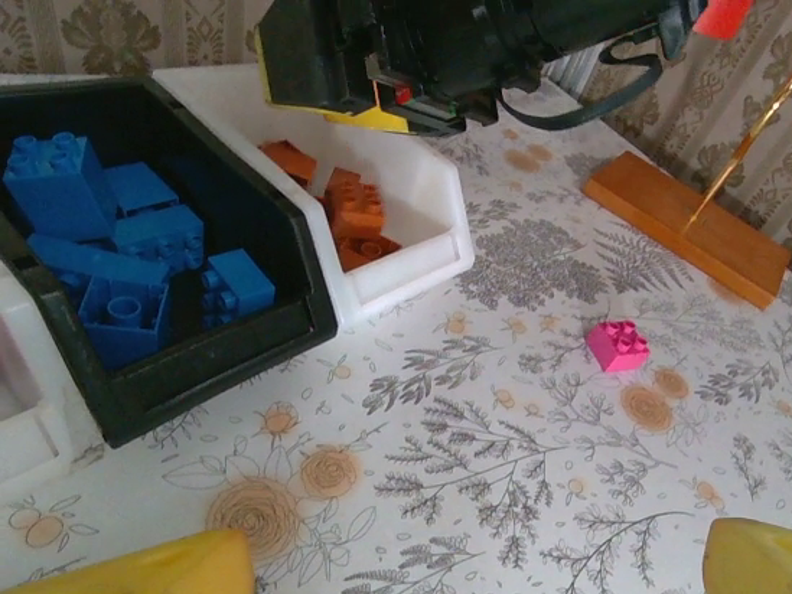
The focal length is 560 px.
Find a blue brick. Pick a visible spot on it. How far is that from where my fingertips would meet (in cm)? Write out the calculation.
Where the fingertips would meet: at (477, 552), depth ≈ 9.4 cm
Blue brick: at (52, 176), depth ≈ 25.4 cm
Ahead = object depth - fingertip depth = 25.4 - 9.4 = 16.0 cm
Right of the fingertips ≈ -19.1 cm
Down from the fingertips ≈ -11.2 cm
Straight-line distance = √(ahead² + right² + down²) = √(16.0² + (-19.1)² + (-11.2)²) = 27.3 cm
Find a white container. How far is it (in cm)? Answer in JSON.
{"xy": [419, 180], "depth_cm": 37.3}
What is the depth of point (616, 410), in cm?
37.6
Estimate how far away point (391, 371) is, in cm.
33.4
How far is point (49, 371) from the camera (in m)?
0.204
